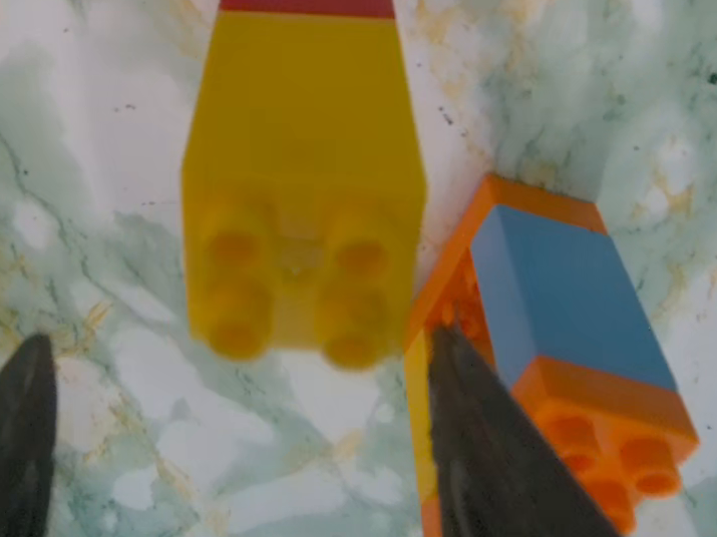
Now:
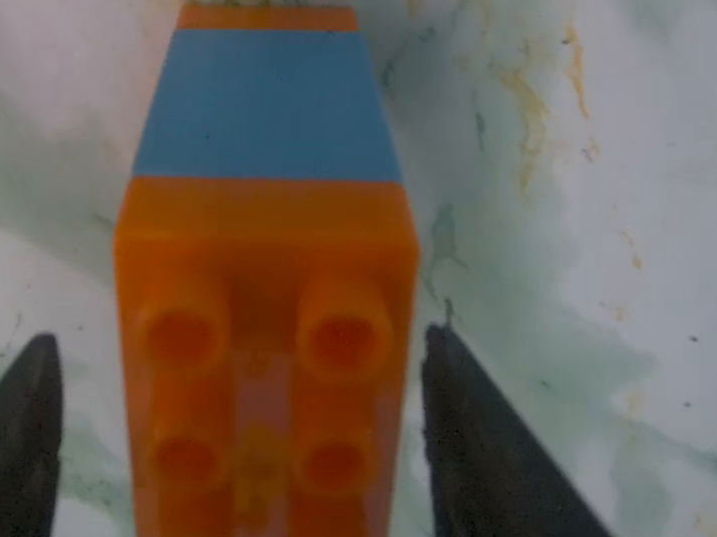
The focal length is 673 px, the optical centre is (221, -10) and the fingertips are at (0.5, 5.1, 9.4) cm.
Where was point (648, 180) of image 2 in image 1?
out of view
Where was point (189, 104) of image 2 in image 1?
[535, 297]
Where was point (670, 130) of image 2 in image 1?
out of view
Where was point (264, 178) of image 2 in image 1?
[600, 379]
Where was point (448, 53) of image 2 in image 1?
[641, 244]
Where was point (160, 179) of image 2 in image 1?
[551, 359]
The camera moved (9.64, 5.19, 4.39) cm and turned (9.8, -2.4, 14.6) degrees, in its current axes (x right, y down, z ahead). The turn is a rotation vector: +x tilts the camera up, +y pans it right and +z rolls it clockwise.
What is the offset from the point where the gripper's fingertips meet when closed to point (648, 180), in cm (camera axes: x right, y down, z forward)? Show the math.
Same point in image 1: out of view, so can't triangulate
Depth ≈ 13.1 cm
Right of the camera ≈ 8.3 cm
Down from the camera ≈ 3.5 cm
Offset = (right, down, depth) - fingertips = (8.3, 3.5, 13.1) - (0.5, 5.1, 9.4) = (7.8, -1.6, 3.7) cm
If I closed now, would that point be between the fingertips? no
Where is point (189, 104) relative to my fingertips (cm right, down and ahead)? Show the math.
Same point in image 1: (535, 297)
Lens distortion: small
Corrected for the turn = (535, 297) rotated by (-9.8, 2.4, -14.6) degrees = (692, 350)
Disparity in x = 692 - 189 = 503 px
Pixels from centre = 692 - 221 = 471 px
Depth = (focal length × move right - pixels from centre × move ahead) / disparity = (673 × 9.64 - 471 × 4.39) / 503 = (6487.72 - 2067.69) / 503 = 4420.03 / 503 = 8.8 cm
Right of the camera = (x - centre x) × depth / focal length = (189 - 221) × 8.8 / 673 = -0.4 cm
Down from the camera = (y - centre y) × depth / focal length = (104 - (-10)) × 8.8 / 673 = 1.5 cm
Offset = (right, down, depth) - fingertips = (-0.4, 1.5, 8.8) - (0.5, 5.1, 9.4) = (-0.9, -3.6, -0.6) cm
If I closed now, would that point be between the fingertips? no
